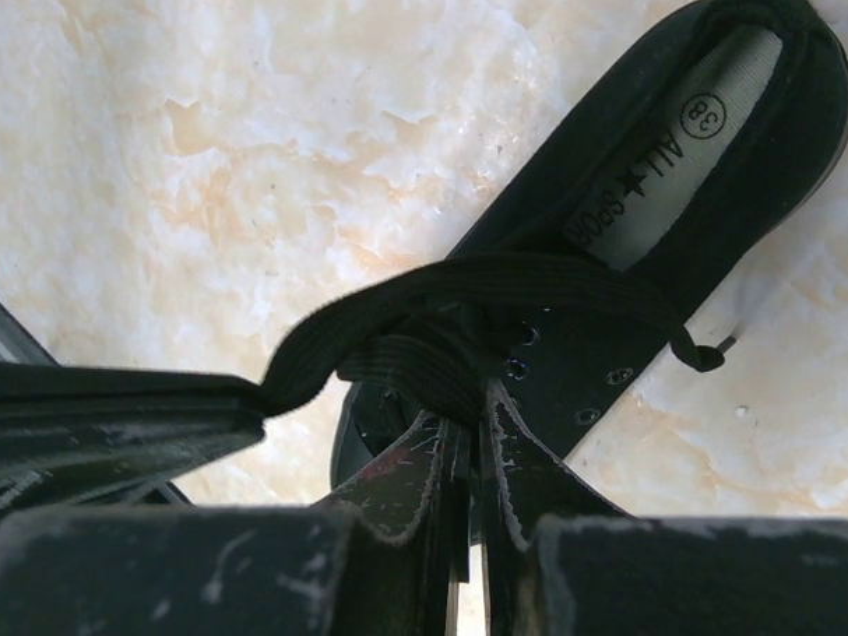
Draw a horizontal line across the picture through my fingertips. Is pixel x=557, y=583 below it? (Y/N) Y
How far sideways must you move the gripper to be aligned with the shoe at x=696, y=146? right 60 millimetres
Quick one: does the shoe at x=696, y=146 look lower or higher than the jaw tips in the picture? higher
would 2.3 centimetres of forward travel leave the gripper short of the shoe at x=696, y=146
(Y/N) Y
